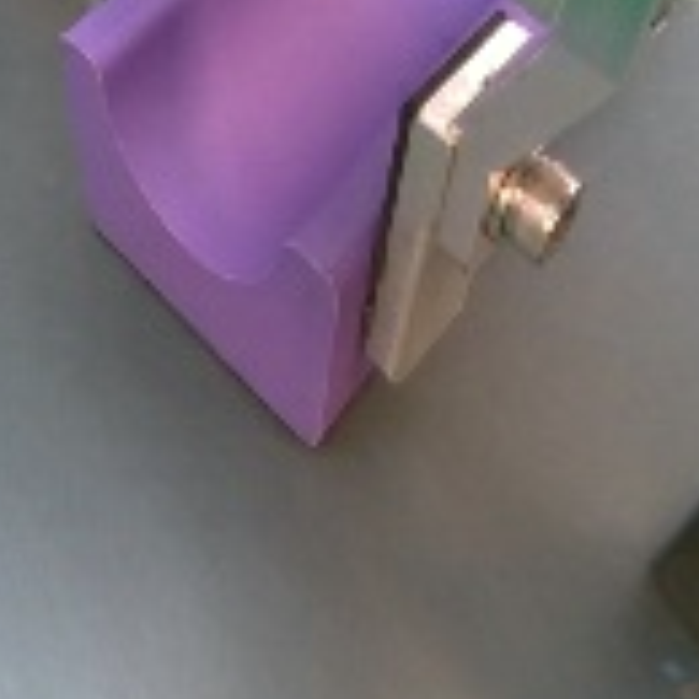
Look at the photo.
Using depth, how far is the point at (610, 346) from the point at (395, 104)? Approx. 2.1 inches
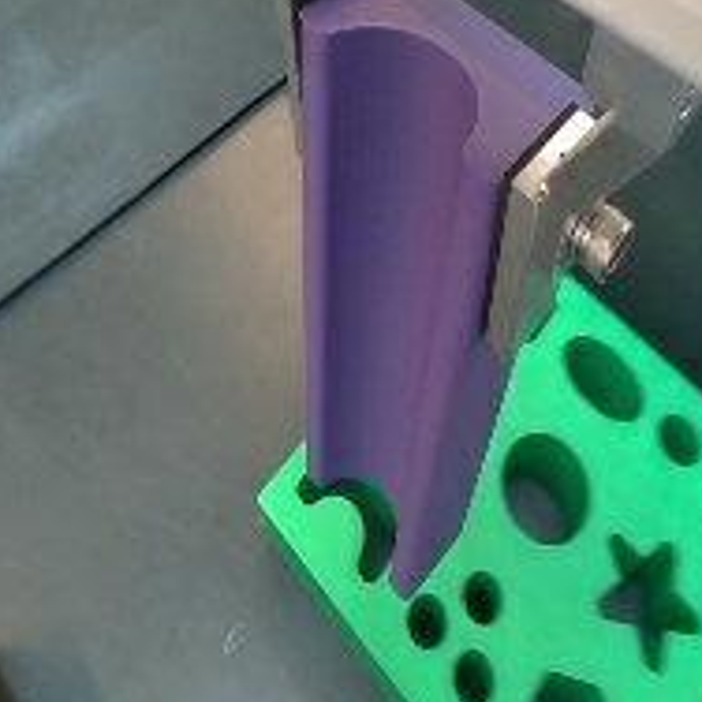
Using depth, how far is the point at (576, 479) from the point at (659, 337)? Approx. 5.4 inches
